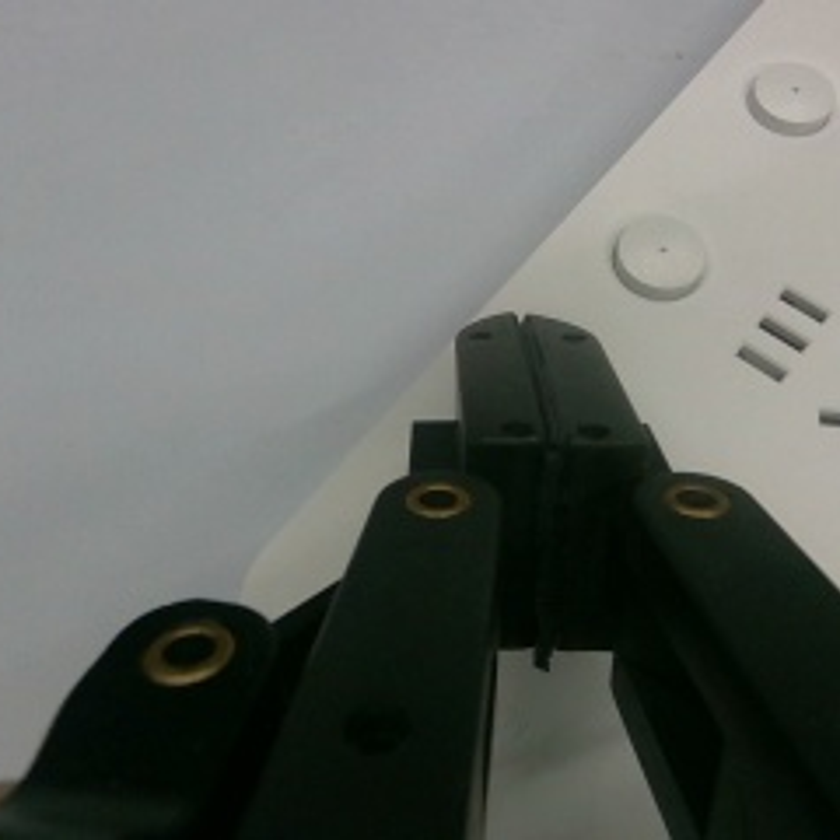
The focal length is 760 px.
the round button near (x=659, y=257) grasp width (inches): 0.6
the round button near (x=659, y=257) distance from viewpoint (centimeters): 12.5
